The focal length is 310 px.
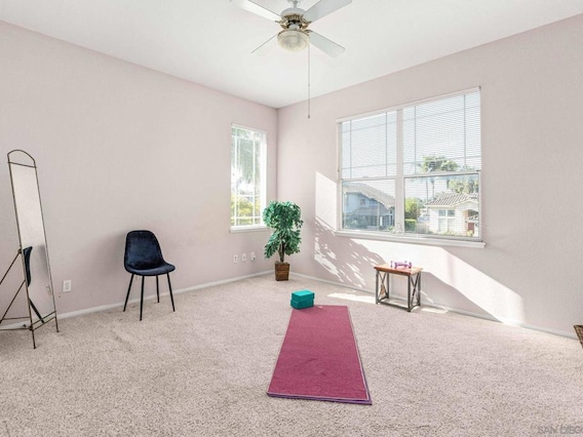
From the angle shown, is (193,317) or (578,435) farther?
(193,317)

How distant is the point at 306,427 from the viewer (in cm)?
173

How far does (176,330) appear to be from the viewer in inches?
120

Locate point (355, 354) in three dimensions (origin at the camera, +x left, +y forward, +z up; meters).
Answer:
(-0.54, 2.61, -1.15)

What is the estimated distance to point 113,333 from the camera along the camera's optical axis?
295 cm

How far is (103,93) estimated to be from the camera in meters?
3.54

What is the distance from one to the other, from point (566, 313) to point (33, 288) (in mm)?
5139

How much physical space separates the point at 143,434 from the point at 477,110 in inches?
165

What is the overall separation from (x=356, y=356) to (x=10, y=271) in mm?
3422

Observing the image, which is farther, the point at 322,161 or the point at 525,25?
the point at 322,161

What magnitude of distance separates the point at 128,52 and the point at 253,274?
11.8ft

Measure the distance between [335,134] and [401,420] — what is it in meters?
3.90

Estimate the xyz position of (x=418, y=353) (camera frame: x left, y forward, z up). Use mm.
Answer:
(-1080, 2642, -1150)

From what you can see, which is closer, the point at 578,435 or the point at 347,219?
the point at 578,435

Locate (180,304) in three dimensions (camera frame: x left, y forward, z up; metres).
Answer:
(1.40, 3.84, -1.07)

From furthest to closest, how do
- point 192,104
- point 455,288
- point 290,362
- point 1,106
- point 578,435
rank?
1. point 192,104
2. point 455,288
3. point 1,106
4. point 290,362
5. point 578,435

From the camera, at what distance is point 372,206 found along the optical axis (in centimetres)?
451

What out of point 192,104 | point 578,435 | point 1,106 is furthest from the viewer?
point 192,104

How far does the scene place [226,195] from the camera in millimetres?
4866

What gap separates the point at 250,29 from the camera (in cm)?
307

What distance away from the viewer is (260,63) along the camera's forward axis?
3.80 m

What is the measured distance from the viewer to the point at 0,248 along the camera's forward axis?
294cm

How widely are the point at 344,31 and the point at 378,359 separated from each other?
3098 millimetres
